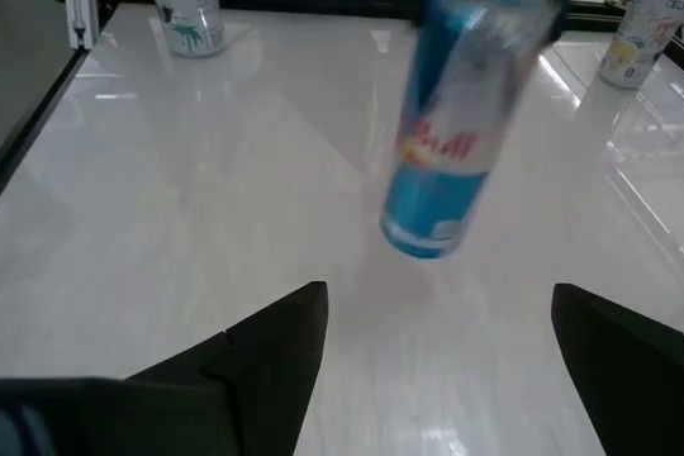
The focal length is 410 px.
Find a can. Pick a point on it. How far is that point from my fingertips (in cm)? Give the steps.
Where the fingertips would meet: pixel (443, 300), depth: about 10.9 cm
Can: pixel (620, 65), depth: about 50.1 cm
Forward = object depth - fingertip depth = 50.1 - 10.9 = 39.2 cm
Right of the fingertips: about 25.6 cm
Down from the fingertips: about -22.1 cm
Total distance = sqrt(forward^2 + right^2 + down^2) = sqrt(39.2^2 + 25.6^2 + (-22.1)^2) = 51.8 cm
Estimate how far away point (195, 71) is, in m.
0.408
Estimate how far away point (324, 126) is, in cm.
38.0
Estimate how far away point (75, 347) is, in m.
0.220
